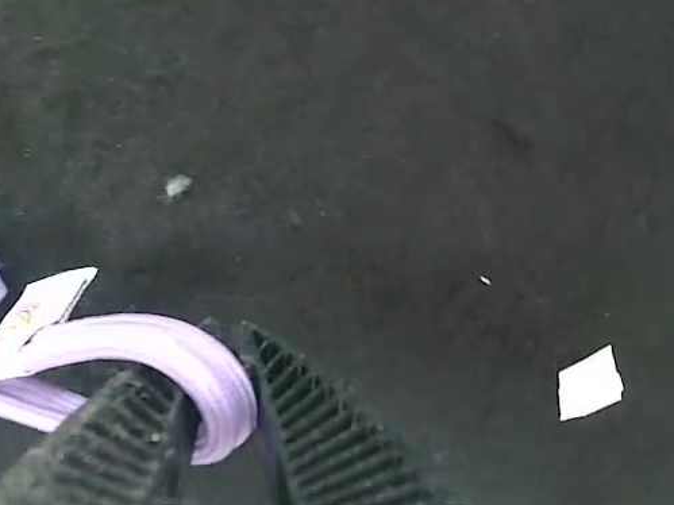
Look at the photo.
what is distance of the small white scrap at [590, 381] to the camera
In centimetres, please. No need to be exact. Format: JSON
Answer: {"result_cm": 22}
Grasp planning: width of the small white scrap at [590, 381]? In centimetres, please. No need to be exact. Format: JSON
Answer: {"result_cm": 2}
